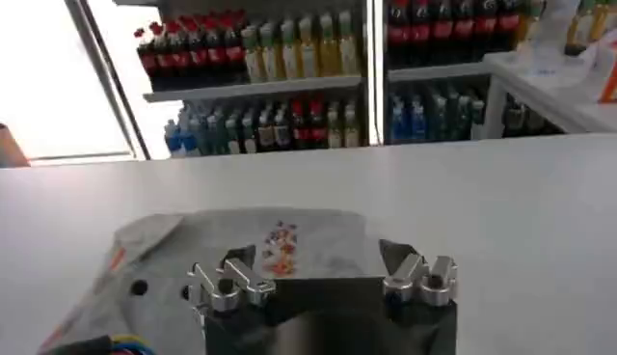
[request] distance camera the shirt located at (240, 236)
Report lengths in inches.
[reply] 14.0 inches
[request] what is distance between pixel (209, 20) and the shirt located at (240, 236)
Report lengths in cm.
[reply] 119.6 centimetres
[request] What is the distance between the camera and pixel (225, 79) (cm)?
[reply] 125.3 centimetres
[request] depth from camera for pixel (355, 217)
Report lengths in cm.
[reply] 37.5 centimetres
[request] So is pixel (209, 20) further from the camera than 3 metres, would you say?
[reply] No
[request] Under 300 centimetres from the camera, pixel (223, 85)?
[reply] Yes
